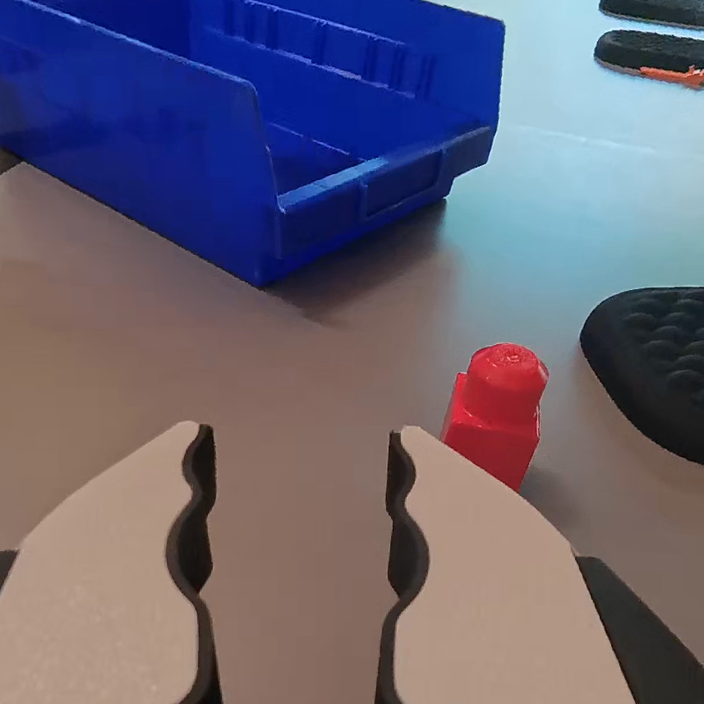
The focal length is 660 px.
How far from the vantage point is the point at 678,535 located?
255 mm

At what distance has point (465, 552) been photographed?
0.091 m

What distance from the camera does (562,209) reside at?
50.3 cm

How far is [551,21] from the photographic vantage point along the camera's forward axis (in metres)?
1.050

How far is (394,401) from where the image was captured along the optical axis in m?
0.304

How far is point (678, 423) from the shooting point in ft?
0.961

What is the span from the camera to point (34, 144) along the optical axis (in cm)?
45.1

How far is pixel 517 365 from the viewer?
23.3cm
